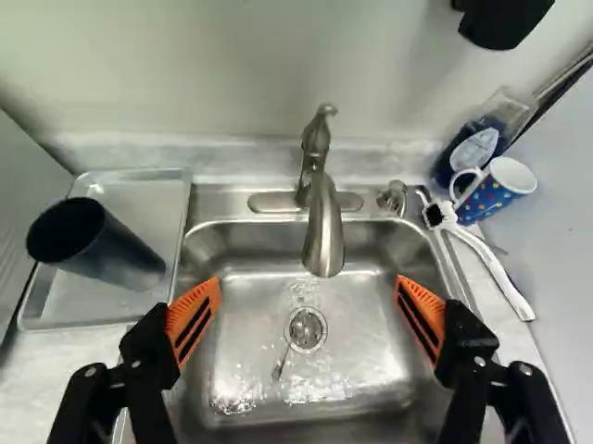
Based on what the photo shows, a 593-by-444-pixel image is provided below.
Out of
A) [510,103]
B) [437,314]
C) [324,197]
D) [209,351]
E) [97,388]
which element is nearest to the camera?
[97,388]

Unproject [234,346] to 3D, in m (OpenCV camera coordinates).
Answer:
(-0.168, 0.279, 0.534)

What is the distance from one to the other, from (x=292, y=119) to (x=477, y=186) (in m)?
0.391

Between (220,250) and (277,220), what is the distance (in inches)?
7.05

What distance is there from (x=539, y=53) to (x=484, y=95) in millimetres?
94

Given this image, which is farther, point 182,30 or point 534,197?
point 534,197

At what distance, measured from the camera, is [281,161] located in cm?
49.9

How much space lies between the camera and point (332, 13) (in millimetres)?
302

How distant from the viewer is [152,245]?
1.372 ft

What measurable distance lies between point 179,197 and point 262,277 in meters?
0.288

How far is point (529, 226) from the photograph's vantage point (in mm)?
416

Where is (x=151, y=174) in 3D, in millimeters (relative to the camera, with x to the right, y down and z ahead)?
(-336, -124, 485)

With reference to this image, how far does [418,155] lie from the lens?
514 millimetres

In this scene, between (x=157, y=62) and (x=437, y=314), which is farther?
(x=157, y=62)

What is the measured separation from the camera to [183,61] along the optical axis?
0.340 meters

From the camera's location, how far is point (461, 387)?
3.68 inches

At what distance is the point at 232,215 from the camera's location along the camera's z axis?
18.72 inches

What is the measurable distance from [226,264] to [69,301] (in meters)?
0.296

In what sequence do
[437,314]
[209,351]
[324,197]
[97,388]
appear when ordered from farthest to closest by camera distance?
[209,351], [324,197], [437,314], [97,388]

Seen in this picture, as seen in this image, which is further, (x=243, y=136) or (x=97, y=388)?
(x=243, y=136)

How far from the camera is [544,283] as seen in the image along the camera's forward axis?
39.3 cm

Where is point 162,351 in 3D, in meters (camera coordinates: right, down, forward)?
(-0.073, 0.062, 0.113)

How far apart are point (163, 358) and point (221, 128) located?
44.1 centimetres
